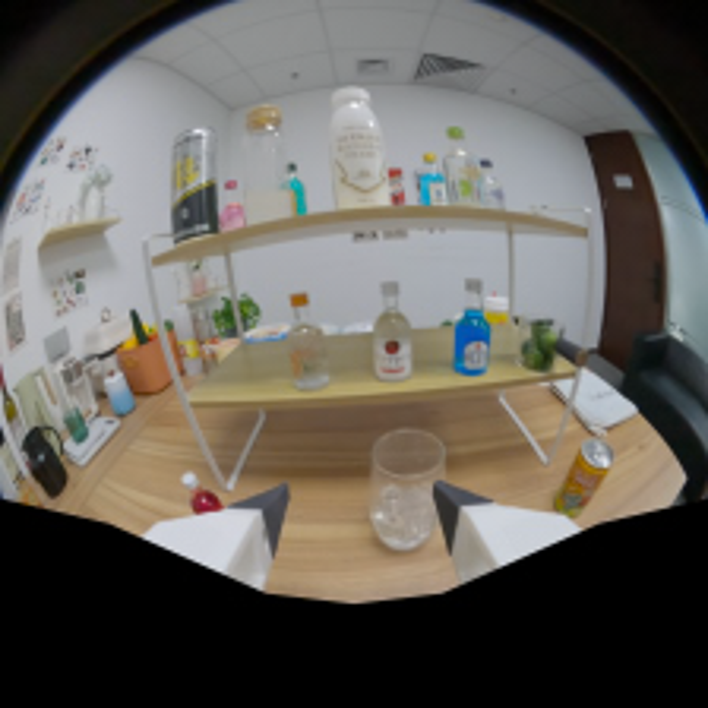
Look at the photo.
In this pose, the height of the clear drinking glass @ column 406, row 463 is 13.5 cm.
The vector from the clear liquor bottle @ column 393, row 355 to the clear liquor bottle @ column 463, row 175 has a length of 19.0 cm.
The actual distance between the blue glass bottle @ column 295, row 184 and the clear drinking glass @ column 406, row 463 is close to 35.7 cm.
